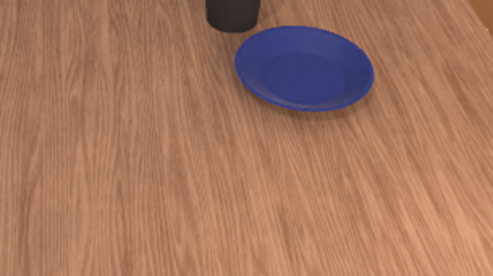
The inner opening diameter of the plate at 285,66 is 15 centimetres.
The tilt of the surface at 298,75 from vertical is 90°.
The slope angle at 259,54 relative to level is 31°.
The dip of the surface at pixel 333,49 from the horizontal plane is 32°.
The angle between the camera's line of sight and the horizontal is 43°.
